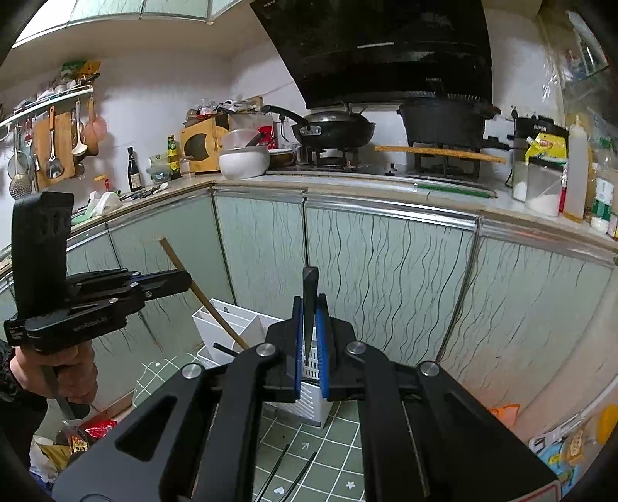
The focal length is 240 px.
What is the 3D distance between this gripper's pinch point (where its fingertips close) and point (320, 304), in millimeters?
21

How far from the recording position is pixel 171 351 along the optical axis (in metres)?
0.837

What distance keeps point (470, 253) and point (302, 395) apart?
427 mm

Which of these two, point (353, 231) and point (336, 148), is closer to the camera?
point (353, 231)

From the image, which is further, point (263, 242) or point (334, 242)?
point (263, 242)

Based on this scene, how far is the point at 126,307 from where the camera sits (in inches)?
4.76

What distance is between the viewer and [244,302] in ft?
3.473

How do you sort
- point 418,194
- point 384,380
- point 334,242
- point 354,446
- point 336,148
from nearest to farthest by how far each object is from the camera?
1. point 384,380
2. point 354,446
3. point 418,194
4. point 334,242
5. point 336,148

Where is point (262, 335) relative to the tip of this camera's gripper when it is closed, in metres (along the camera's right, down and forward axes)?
(-0.072, 0.107, 0.232)

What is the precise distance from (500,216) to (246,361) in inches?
19.98

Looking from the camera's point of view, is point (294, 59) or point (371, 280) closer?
point (371, 280)

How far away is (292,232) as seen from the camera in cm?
71.0

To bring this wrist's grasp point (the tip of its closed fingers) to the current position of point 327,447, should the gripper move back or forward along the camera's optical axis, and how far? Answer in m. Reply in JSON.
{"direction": "forward", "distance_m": 0.162}

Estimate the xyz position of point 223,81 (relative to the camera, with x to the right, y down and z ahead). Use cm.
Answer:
(-58.0, -115.4, 128.9)

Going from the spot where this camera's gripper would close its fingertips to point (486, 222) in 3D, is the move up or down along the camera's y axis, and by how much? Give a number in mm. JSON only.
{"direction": "up", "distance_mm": 86}

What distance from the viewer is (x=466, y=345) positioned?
0.477 m

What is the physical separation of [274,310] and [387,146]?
72.9cm

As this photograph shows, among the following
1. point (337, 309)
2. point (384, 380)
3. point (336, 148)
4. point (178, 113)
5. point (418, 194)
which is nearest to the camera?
point (384, 380)

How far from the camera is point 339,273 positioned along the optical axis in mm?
667

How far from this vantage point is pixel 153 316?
754 mm

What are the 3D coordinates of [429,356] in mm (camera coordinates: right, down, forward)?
(357, 318, 571)

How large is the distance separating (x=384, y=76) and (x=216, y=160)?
0.878 metres

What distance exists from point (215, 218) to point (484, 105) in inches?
41.10

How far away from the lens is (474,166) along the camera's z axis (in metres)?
0.594

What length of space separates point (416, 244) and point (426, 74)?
71.6cm

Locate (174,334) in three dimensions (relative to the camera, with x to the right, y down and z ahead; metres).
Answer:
(-0.561, 0.371, 0.844)

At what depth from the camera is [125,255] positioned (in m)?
0.636
